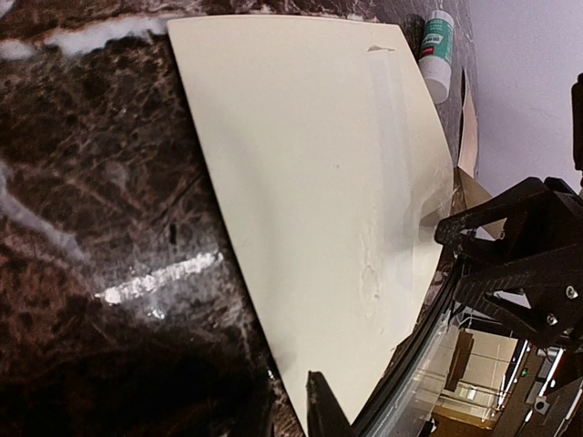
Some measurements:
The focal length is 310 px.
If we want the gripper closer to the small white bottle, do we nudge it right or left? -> right
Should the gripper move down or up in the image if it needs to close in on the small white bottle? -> up
